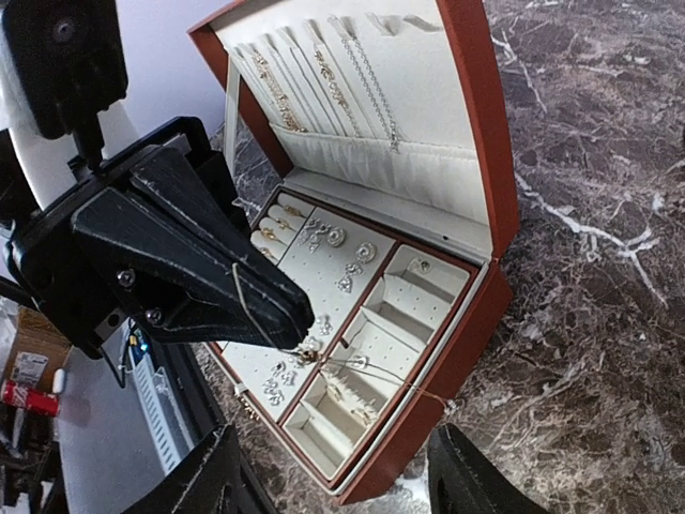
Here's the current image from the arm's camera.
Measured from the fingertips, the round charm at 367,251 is 0.165 m away.
